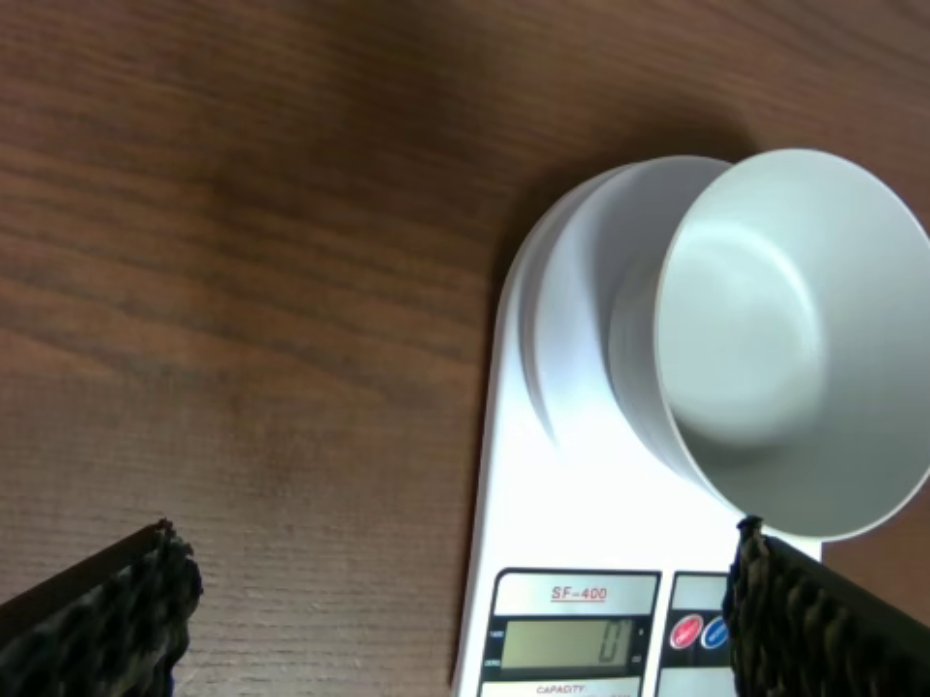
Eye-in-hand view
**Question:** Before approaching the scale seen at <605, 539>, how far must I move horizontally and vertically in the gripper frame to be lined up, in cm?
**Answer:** 5.2 to the right, then 9.2 down

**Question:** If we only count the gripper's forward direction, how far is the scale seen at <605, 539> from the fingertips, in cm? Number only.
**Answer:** 10.6

